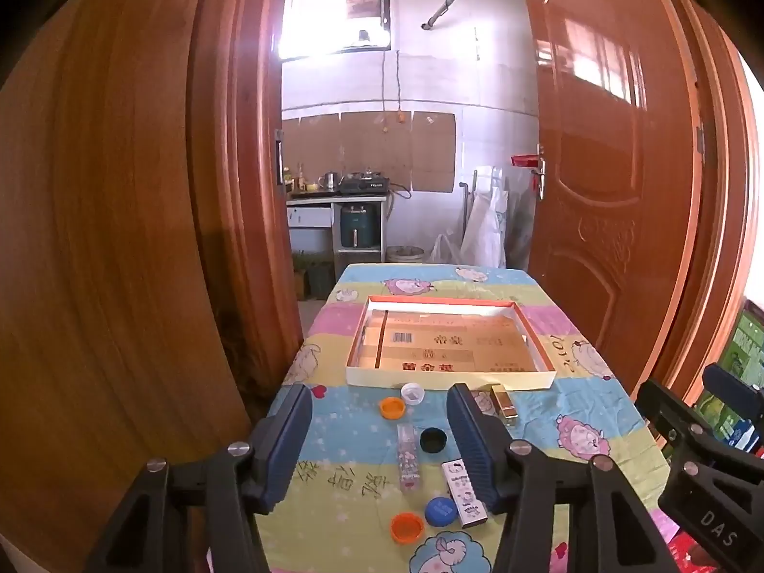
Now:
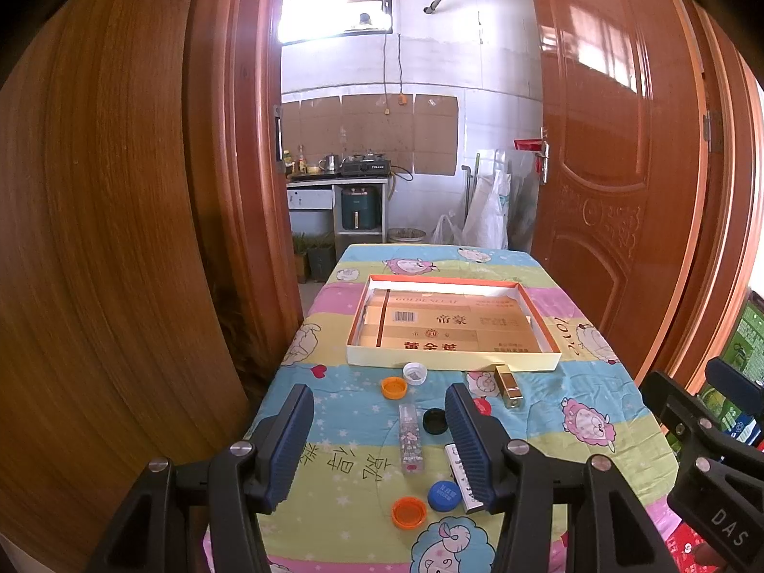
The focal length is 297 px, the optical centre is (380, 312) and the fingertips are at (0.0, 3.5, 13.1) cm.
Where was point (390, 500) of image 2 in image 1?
[388, 516]
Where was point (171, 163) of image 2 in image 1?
[175, 186]
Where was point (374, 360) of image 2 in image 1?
[373, 381]
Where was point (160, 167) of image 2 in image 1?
[165, 192]
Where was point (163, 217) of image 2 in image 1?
[169, 245]
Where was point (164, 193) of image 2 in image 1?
[169, 220]
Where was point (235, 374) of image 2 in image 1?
[237, 394]
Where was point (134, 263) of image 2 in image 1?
[142, 291]
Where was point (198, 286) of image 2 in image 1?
[198, 310]
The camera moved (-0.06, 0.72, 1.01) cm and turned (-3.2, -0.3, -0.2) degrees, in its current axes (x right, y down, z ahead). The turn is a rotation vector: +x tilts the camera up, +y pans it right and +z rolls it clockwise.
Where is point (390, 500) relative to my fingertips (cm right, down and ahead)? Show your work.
Same point in image 1: (388, 516)
Lens distortion: too large to triangulate
Estimated depth ≈ 23.1 cm
Right of the camera ≈ 0.9 cm
Down from the camera ≈ 17.1 cm
Offset = (right, down, depth) − fingertips = (0.9, 17.1, 23.1) − (0.0, 3.5, 13.1) = (0.9, 13.6, 10.0) cm
Is that point where the fingertips would close? no
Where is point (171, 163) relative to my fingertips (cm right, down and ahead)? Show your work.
Same point in image 1: (175, 186)
Lens distortion: too large to triangulate
Estimated depth ≈ 17.5 cm
Right of the camera ≈ -17.2 cm
Down from the camera ≈ -12.3 cm
Offset = (right, down, depth) − fingertips = (-17.2, -12.3, 17.5) − (0.0, 3.5, 13.1) = (-17.2, -15.8, 4.4) cm
Is that point where the fingertips would close? no
